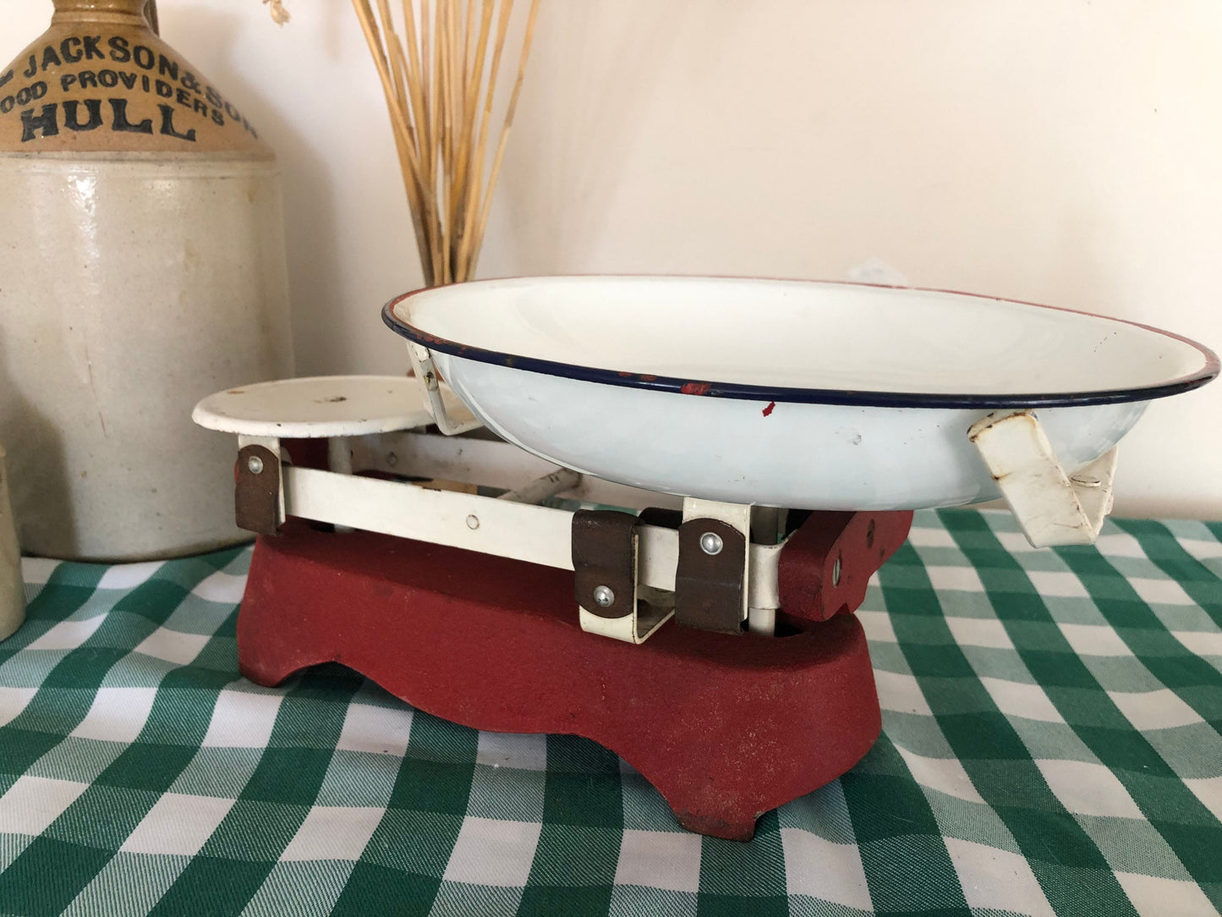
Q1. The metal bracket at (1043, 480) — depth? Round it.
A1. 16 inches

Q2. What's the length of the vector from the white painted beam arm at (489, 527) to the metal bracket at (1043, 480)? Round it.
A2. 8 inches

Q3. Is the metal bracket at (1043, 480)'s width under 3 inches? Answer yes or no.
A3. yes

